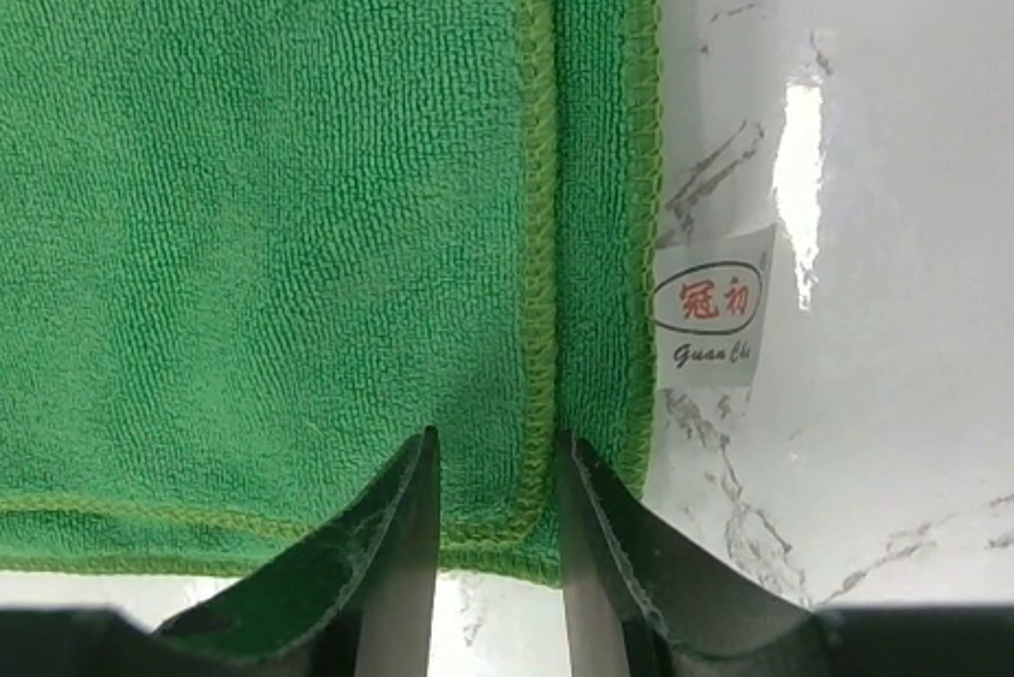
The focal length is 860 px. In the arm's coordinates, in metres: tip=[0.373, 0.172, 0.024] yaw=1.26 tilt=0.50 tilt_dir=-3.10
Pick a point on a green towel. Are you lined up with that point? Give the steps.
Green towel: at (235, 125)
Where the gripper would land: (500, 444)
Gap right in the picture ≈ -0.043 m
Gap up in the picture ≈ 0.055 m
Picture right, in the arm's axes = (cos(yaw), sin(yaw)) = (cos(1.26), sin(1.26)) = (0.306, 0.952)
Picture up, in the arm's axes = (-sin(yaw), cos(yaw)) = (-0.952, 0.306)
Move = gap right * picture right + gap up * picture up = -0.043 * (0.306, 0.952) + 0.055 * (-0.952, 0.306) = (-0.066, -0.024) m
Target = tip + move = (0.373, 0.172) + (-0.066, -0.024) = (0.307, 0.148) m
Length of the move = sqrt((-0.066)^2 + (-0.024)^2) = 0.070 m
Lined up (within 0.02 m)? 0.070 >= 0.02, so no
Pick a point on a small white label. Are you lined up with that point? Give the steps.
Small white label: at (712, 285)
Where the gripper would land: (500, 444)
Gap right in the picture ≈ 0.035 m
Gap up in the picture ≈ 0.029 m
Picture right, in the arm's axes = (cos(yaw), sin(yaw)) = (cos(1.26), sin(1.26)) = (0.306, 0.952)
Picture up, in the arm's axes = (-sin(yaw), cos(yaw)) = (-0.952, 0.306)
Move = gap right * picture right + gap up * picture up = 0.035 * (0.306, 0.952) + 0.029 * (-0.952, 0.306) = (-0.017, 0.042) m
Target = tip + move = (0.373, 0.172) + (-0.017, 0.042) = (0.356, 0.214) m
Length of the move = sqrt((-0.017)^2 + 0.042^2) = 0.045 m
Lined up (within 0.02 m)? 0.045 >= 0.02, so no
